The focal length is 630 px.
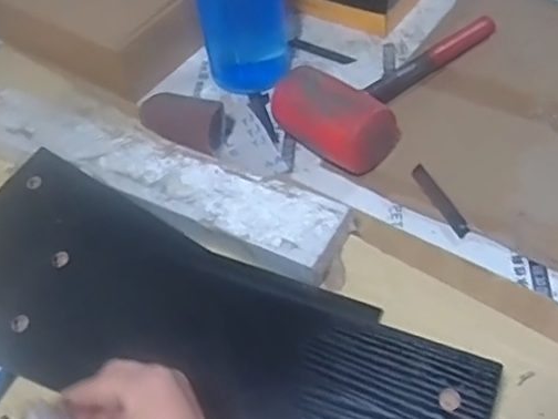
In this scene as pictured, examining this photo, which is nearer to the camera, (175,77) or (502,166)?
(502,166)

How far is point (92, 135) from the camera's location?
68.4 centimetres

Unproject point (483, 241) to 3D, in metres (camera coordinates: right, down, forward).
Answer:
(0.199, 0.031, 0.622)

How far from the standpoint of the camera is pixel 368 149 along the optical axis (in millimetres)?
650

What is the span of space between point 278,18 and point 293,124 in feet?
0.461

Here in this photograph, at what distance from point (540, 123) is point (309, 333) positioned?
1.273ft

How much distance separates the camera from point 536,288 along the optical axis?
594 millimetres

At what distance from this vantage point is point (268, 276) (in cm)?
59.5

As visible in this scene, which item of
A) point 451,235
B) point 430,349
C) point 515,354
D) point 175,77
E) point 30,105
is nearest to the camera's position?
point 430,349

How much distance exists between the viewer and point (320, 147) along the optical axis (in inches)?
26.57

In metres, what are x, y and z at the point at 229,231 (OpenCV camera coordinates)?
(-0.046, 0.020, 0.593)

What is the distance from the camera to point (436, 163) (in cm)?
69.2

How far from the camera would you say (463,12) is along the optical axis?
0.845 metres

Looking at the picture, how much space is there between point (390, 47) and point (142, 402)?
0.611 metres

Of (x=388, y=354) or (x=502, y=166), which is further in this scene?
(x=502, y=166)

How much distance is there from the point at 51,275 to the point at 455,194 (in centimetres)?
40.7

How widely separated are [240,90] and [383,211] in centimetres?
25.9

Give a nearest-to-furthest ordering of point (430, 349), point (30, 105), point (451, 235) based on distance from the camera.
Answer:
point (430, 349), point (451, 235), point (30, 105)

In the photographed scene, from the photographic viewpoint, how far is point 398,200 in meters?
0.672

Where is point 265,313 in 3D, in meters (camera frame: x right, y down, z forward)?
(-0.011, 0.085, 0.521)

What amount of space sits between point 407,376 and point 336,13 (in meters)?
0.557

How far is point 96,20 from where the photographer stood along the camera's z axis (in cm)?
102.1

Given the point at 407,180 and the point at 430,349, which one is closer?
the point at 430,349
